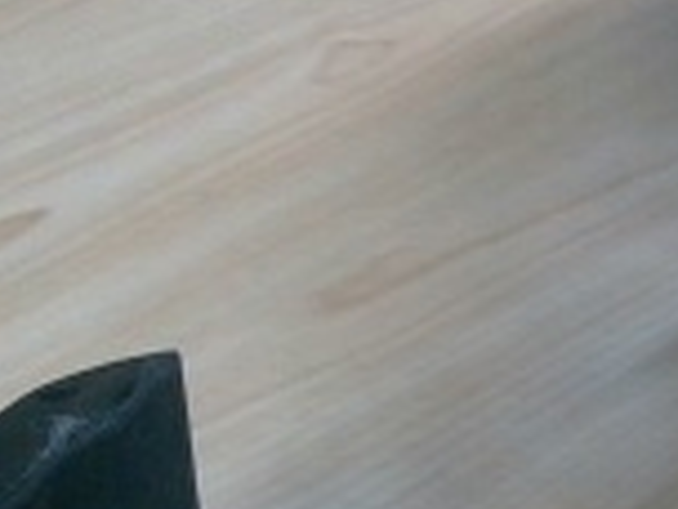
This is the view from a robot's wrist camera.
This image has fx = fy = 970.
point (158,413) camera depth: 9.0 centimeters
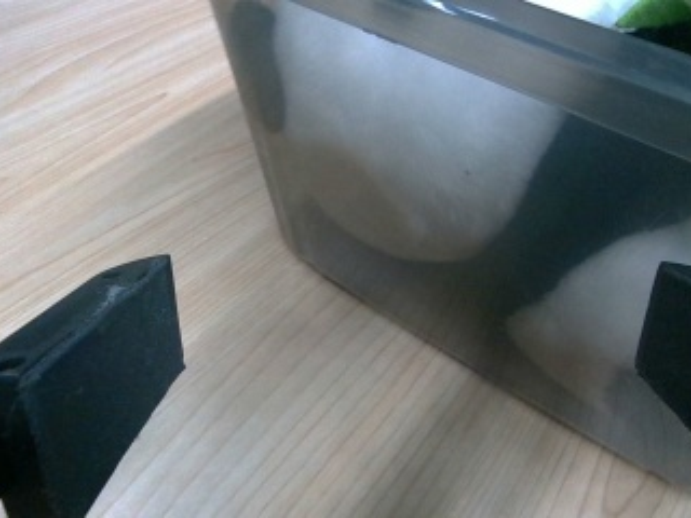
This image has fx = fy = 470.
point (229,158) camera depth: 24.0 centimeters
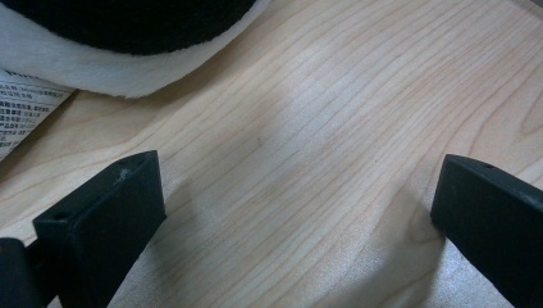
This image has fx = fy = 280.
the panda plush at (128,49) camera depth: 7.9 centimeters
